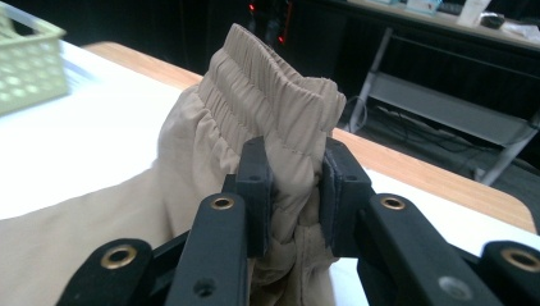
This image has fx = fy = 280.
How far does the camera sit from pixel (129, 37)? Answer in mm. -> 1298 millimeters
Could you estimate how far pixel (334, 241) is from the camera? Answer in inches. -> 3.3 inches
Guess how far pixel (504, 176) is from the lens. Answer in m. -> 1.602 meters
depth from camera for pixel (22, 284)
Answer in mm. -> 185 millimeters
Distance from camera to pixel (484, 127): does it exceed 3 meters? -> no
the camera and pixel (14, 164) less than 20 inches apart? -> yes
